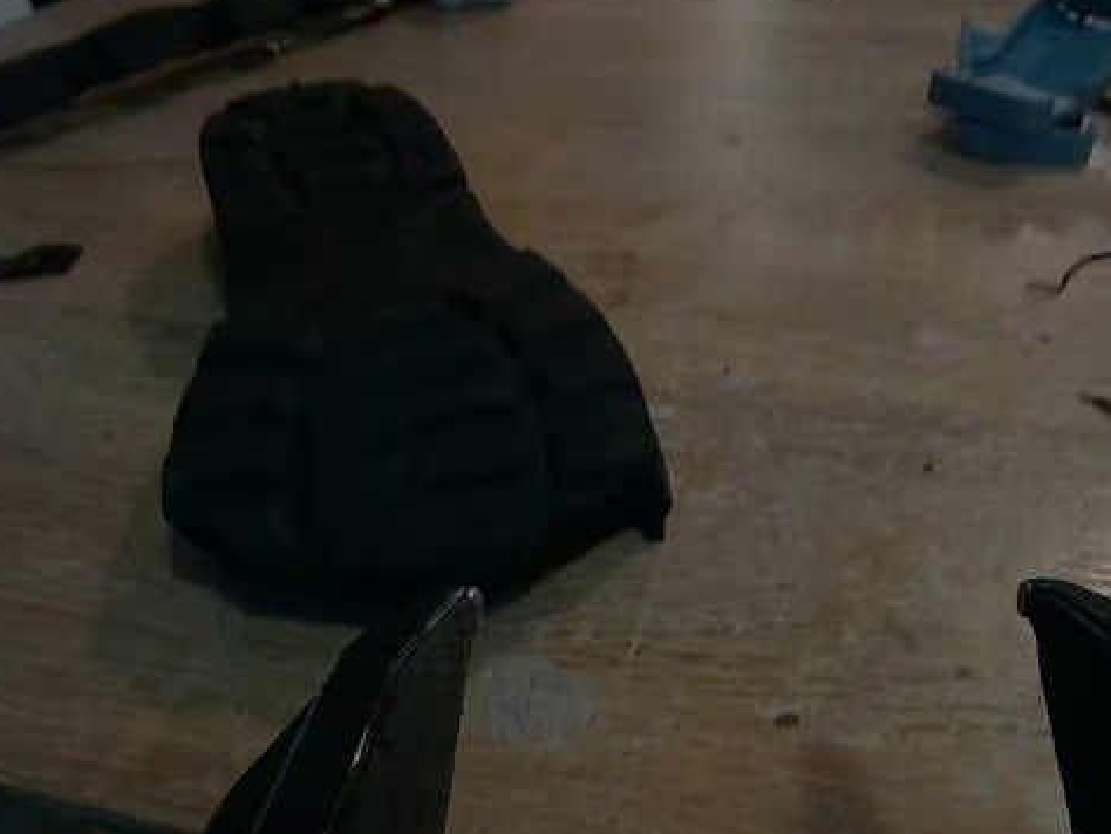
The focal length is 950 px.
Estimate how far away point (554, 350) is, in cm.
20.5
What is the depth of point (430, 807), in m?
0.089
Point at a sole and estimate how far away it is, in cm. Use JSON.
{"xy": [387, 361], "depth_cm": 20.0}
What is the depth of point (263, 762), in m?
0.074
